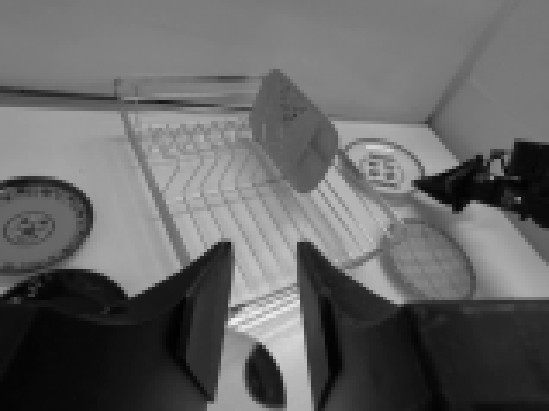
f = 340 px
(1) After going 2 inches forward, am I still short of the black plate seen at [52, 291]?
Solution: Yes
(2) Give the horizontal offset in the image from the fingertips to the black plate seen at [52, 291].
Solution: 9.8 inches left
